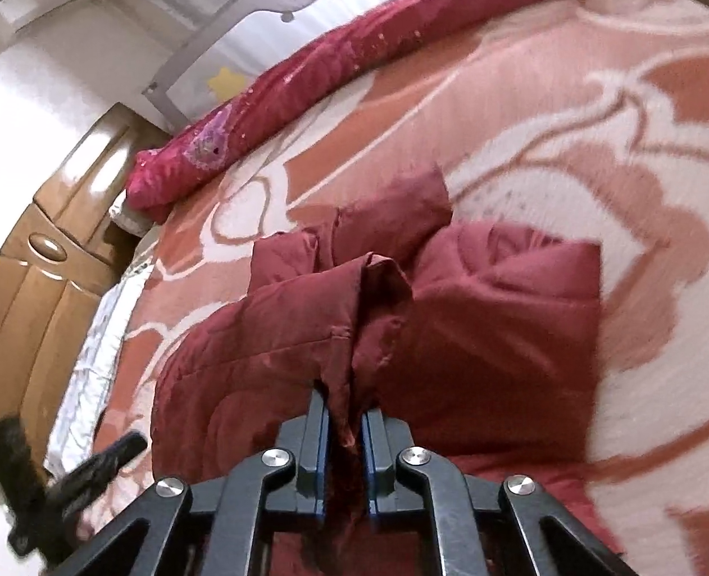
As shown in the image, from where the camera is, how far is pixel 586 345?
0.157 m

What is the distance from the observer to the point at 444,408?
0.613 feet

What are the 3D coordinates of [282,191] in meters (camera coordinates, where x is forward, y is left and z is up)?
(0.614, 0.131, 0.178)

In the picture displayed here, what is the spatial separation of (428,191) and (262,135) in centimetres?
72.1

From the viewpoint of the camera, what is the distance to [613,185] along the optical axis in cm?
23.7

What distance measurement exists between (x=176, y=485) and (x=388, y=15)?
0.907 metres

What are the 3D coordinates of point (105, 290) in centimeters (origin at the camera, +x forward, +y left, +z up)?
(110.7, 97.8, -0.2)

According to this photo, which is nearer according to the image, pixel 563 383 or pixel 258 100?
pixel 563 383

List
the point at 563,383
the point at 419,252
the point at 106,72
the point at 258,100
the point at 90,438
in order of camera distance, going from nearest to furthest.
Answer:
the point at 563,383 → the point at 419,252 → the point at 90,438 → the point at 258,100 → the point at 106,72

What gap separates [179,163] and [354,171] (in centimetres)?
80.0

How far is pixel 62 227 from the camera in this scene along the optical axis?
1.009 metres

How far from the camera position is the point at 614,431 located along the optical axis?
0.518 feet

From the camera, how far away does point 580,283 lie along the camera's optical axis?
0.170m

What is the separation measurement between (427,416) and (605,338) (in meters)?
0.138

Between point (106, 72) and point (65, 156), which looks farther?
point (106, 72)

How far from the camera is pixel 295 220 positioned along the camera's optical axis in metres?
0.524

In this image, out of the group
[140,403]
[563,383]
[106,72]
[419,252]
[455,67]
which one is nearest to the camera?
[563,383]

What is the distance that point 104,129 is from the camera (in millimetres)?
1242

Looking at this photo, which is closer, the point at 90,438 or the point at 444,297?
the point at 444,297

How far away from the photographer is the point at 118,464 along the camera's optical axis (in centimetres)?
21.7

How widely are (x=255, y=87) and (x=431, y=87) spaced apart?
2.060 feet

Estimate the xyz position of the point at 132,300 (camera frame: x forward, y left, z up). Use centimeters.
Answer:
(83.4, 62.4, -3.0)

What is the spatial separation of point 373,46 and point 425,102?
0.328 meters
